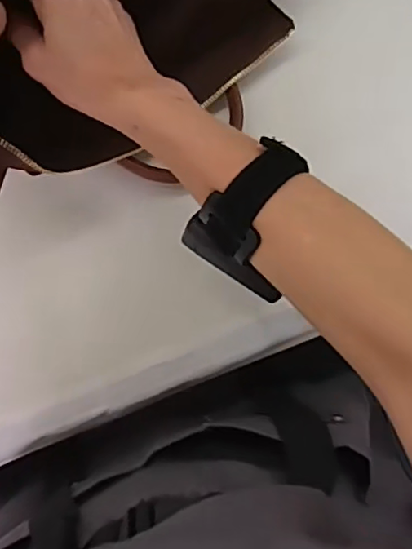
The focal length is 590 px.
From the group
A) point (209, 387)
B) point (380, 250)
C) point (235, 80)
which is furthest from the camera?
point (209, 387)

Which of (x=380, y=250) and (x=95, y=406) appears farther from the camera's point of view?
(x=95, y=406)

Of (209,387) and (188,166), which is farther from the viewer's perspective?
(209,387)

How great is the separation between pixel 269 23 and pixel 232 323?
22.7 cm

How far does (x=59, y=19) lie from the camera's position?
1.024 feet

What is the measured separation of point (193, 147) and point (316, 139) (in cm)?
17.6

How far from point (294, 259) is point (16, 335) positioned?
10.01 inches

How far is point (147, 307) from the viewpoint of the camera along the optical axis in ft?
1.474

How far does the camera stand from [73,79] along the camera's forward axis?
321 mm

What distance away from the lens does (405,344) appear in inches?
9.80

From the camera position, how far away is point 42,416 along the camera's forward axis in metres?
0.443

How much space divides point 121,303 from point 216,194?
17.9 centimetres

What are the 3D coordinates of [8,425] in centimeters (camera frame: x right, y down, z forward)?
(-14.4, 10.8, 44.4)

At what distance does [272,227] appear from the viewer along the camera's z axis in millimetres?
281

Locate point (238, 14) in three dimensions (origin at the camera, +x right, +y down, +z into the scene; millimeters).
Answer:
(24, -196, 425)

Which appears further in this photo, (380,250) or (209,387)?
(209,387)

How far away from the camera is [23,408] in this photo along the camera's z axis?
1.454 ft

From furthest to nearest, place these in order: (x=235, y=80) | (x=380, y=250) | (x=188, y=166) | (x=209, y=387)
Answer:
(x=209, y=387) > (x=235, y=80) > (x=188, y=166) > (x=380, y=250)

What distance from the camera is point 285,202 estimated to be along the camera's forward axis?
27.8 centimetres

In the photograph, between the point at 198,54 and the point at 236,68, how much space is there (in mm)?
30

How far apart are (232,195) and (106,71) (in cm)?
10.2

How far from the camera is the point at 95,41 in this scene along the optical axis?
0.313 metres

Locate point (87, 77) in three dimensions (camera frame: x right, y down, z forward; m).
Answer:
(-0.066, -0.111, 0.319)
